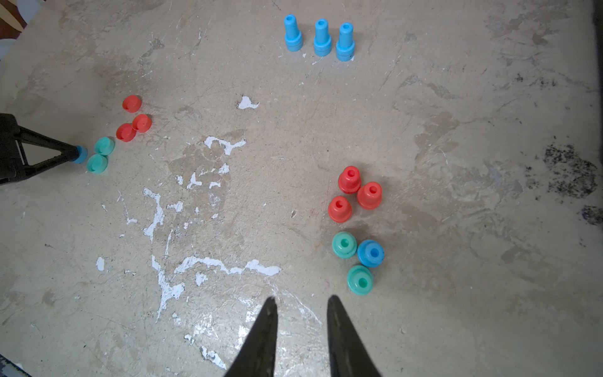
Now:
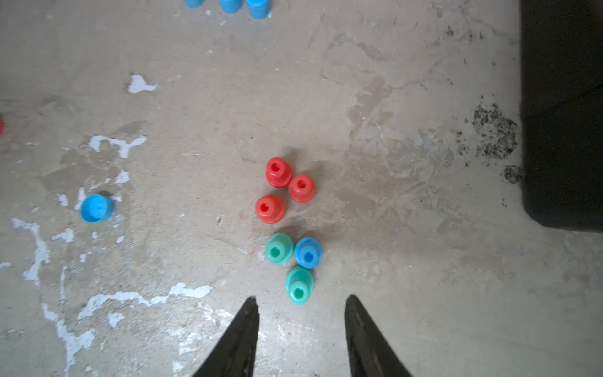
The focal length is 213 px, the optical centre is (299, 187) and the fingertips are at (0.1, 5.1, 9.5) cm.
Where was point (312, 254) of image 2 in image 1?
[378, 250]
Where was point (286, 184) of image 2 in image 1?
[355, 190]
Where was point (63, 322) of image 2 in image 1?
[163, 273]
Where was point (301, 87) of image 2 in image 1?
[373, 115]
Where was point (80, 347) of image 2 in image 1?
[171, 296]
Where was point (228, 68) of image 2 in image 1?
[315, 96]
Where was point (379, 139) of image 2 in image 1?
[444, 164]
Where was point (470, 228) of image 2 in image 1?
[541, 262]
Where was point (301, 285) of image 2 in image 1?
[367, 276]
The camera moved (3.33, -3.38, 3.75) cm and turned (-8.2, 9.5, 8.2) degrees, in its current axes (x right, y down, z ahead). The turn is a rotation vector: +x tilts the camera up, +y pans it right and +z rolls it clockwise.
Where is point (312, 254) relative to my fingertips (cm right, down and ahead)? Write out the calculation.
Match in image 1: (378, 250)
Lens distortion: small
Corrected for the turn = (378, 250) rotated by (8.2, -9.5, -8.2) degrees = (344, 207)
Disparity in y = 207 - 254 = -47 px
Pixels from centre = 207 - 187 = 20 px
Depth = (focal length * move down - pixels from centre * move ahead) / disparity = (213 * (-3.38) - 20 * 3.75) / (-47) = (-719.94 - 75) / (-47) = -794.94 / (-47) = 16.9 cm
Right of the camera ~ 1.0 cm
Down from the camera ~ 4.9 cm
Offset = (right, down, depth) - fingertips = (1.0, 4.9, 16.9) - (0.1, 5.1, 9.5) = (0.9, -0.2, 7.4) cm
Between the fingers? no
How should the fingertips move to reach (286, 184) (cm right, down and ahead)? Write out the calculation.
Match in image 1: (355, 190)
Lens distortion: small
Corrected for the turn = (355, 190) rotated by (8.2, -9.5, -8.2) degrees = (317, 154)
Disparity in x = 317 - 286 = 31 px
Pixels from centre = 317 - 299 = 18 px
Depth = (focal length * move right - pixels from centre * move ahead) / disparity = (213 * 3.33 - 18 * 3.75) / 31 = (709.29 - 67.5) / 31 = 641.79 / 31 = 20.7 cm
Right of the camera = (x - centre x) * depth / focal length = (286 - 299) * 20.7 / 213 = -1.3 cm
Down from the camera = (y - centre y) * depth / focal length = (184 - 187) * 20.7 / 213 = -0.3 cm
Offset = (right, down, depth) - fingertips = (-1.3, -0.3, 20.7) - (0.1, 5.1, 9.5) = (-1.4, -5.4, 11.2) cm
Between the fingers? no
